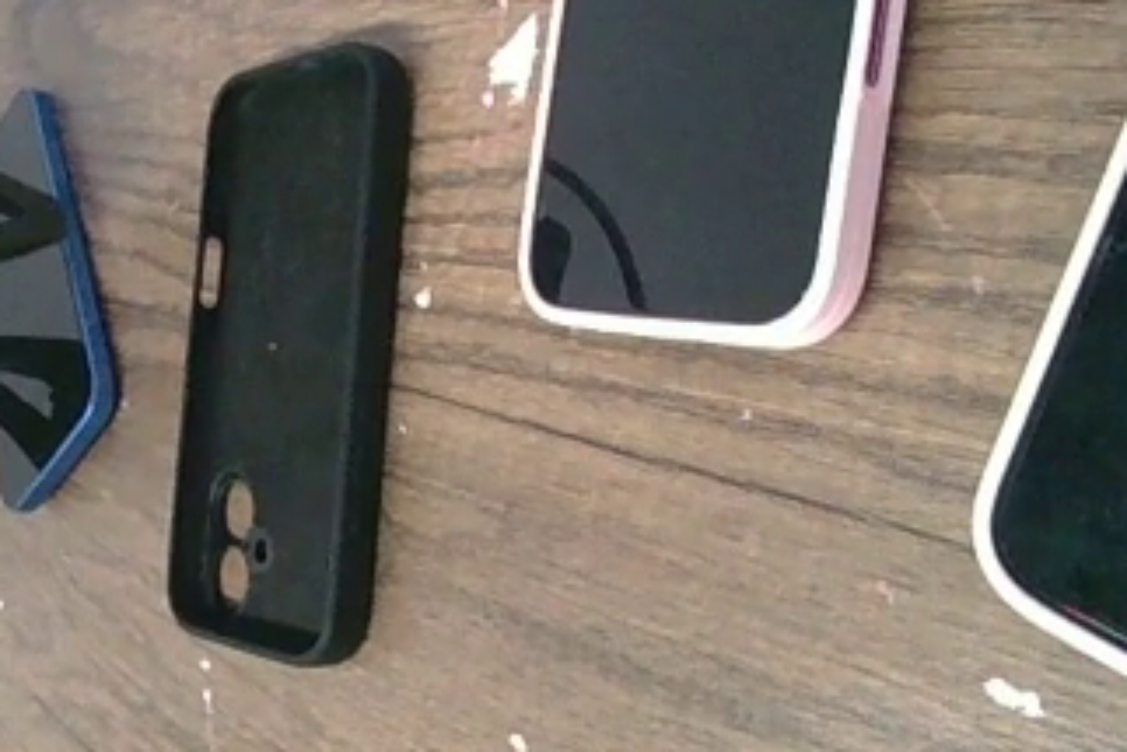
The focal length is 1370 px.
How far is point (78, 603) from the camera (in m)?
0.437
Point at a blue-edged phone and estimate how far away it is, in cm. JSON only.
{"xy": [47, 358], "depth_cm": 45.5}
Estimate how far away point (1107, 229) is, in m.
0.188
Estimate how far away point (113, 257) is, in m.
0.442
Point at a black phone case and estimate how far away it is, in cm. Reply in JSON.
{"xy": [288, 365], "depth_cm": 35.3}
